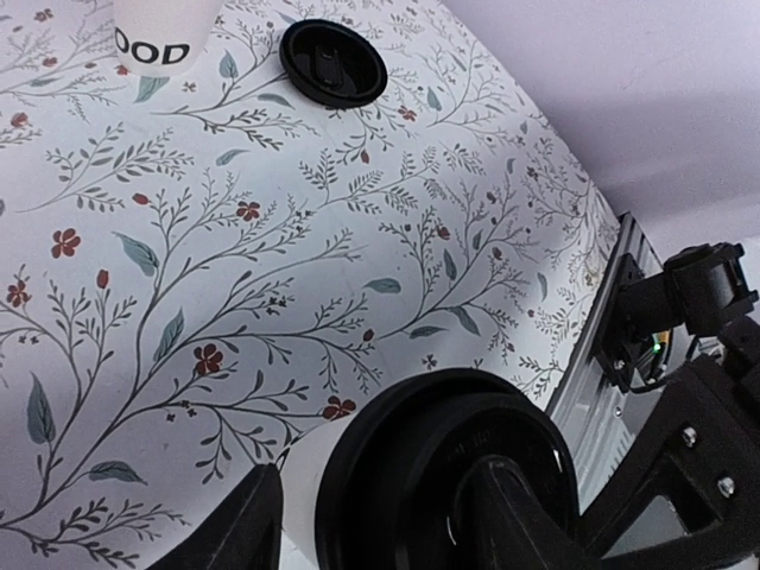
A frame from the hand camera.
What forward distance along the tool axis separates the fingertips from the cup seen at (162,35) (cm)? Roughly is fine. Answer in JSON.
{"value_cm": 17}
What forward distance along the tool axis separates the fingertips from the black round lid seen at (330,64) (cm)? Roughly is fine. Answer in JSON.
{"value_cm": 28}
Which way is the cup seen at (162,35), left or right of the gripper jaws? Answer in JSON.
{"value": "left"}
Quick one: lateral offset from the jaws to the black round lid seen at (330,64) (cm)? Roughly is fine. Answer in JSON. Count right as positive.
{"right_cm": -4}
